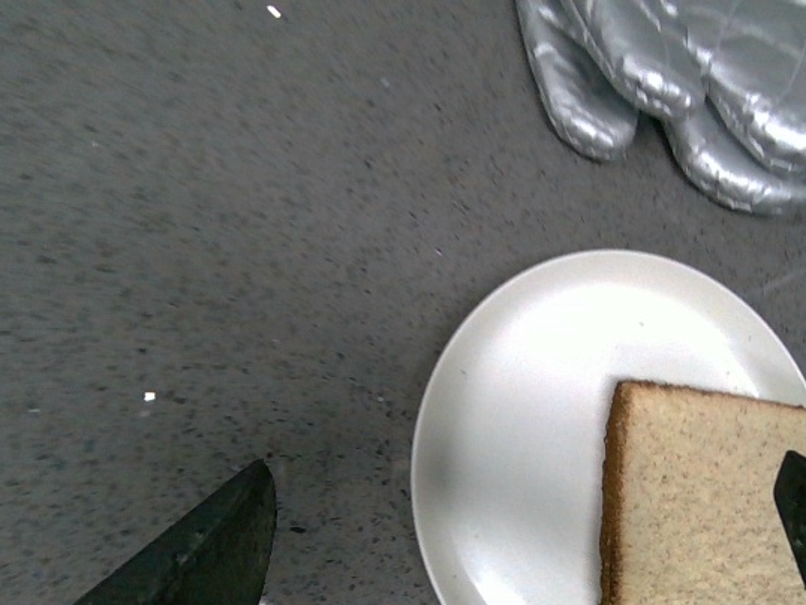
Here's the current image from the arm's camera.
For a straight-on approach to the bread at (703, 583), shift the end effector 0.084 m right and 0.121 m down.
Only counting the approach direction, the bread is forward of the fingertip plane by 0.079 m.
